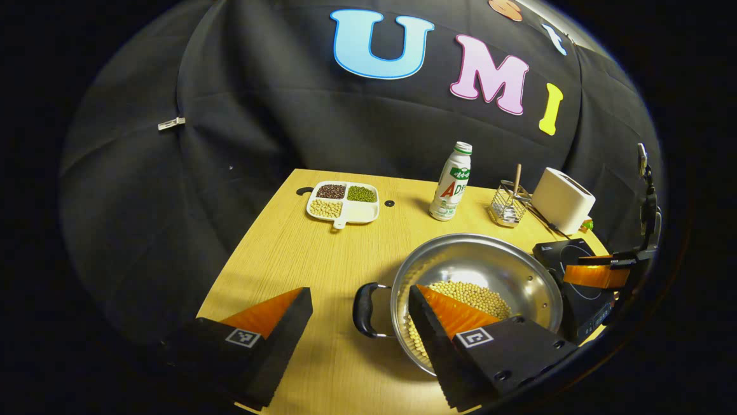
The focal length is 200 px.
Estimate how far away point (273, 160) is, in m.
0.62
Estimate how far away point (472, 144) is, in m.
0.67
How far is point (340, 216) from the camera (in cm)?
40.9
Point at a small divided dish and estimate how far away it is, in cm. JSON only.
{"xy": [358, 211], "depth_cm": 43.8}
